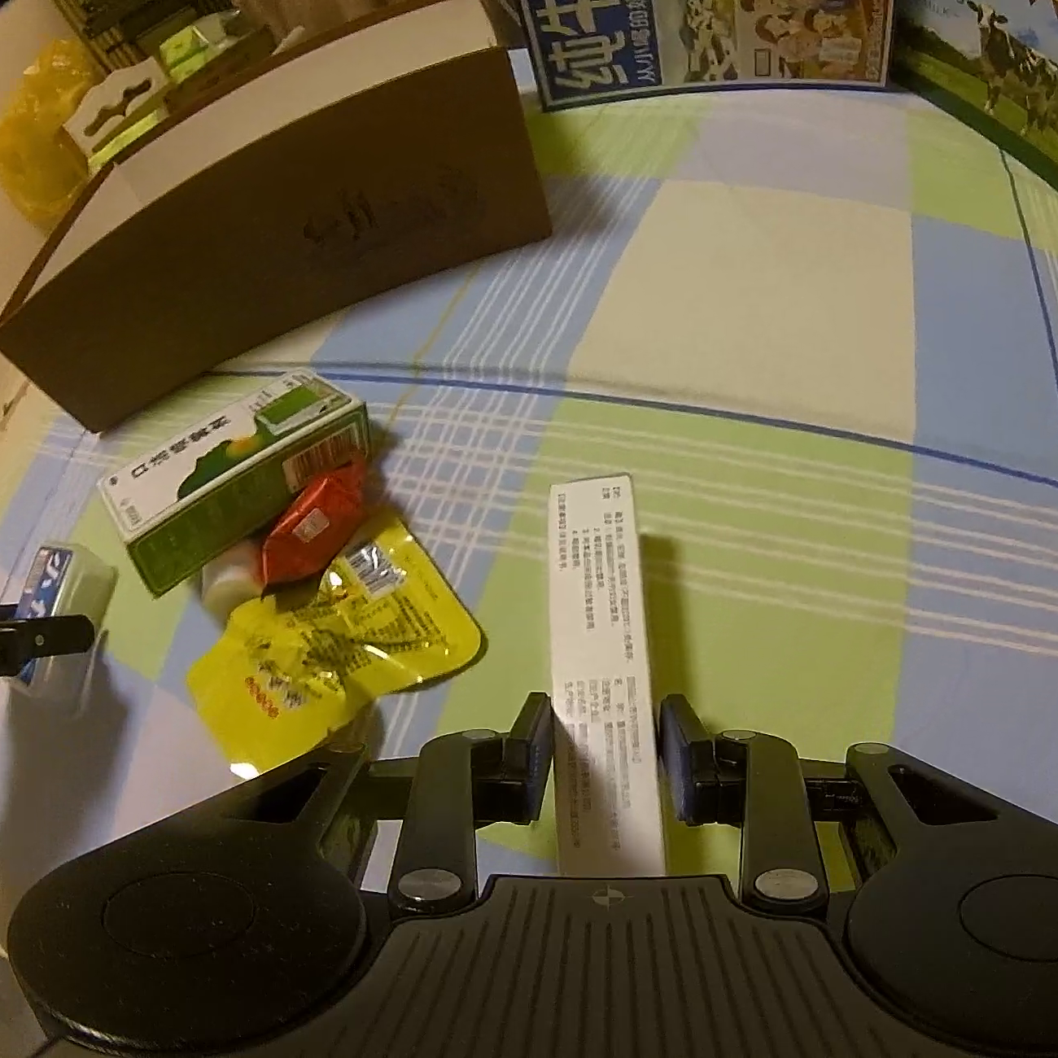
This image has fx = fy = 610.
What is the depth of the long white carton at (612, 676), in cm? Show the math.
Actual span ≈ 2.3 cm
Edges: (551, 680), (649, 675)
Apparent span = √((649 - 551)² + (680 - 675)²) = 98 px
Distance = focal length × actual span / apparent span = 610 × 2.3 / 98 = 14.3 cm
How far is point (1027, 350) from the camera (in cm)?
22.4
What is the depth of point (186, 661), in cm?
21.9
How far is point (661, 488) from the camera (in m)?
0.222
